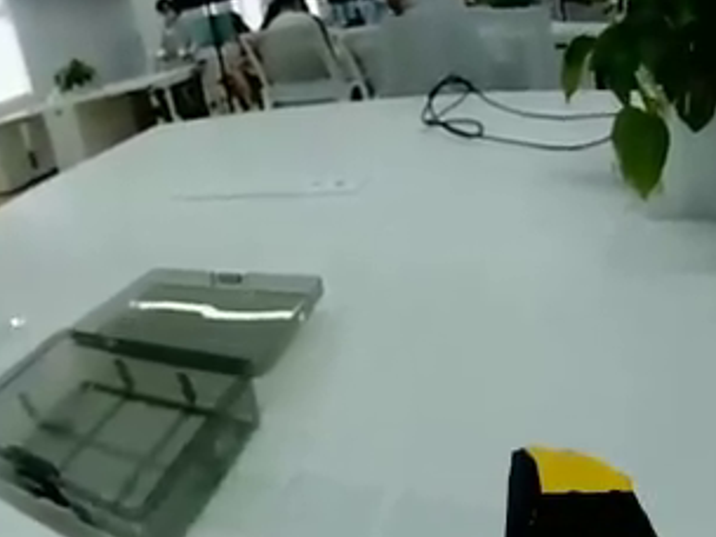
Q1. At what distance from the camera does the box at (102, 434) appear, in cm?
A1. ~28.2 cm

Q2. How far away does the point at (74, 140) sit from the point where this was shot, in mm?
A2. ~3379 mm

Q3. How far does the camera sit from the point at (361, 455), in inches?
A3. ~10.5 in

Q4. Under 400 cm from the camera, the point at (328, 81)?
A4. yep

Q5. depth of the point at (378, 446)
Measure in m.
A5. ~0.270 m

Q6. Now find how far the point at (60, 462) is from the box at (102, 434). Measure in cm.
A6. ~3.5 cm

